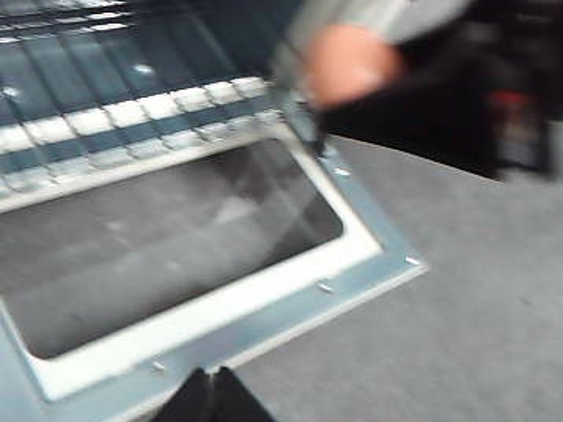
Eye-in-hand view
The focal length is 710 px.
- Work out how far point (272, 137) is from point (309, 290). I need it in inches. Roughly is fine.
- 5 in
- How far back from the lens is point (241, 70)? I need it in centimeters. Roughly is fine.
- 54 cm
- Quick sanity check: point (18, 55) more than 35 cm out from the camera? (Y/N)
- Y
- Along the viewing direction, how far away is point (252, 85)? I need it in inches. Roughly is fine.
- 20 in
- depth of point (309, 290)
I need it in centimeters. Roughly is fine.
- 42 cm
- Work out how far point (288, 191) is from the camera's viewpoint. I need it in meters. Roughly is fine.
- 0.52 m
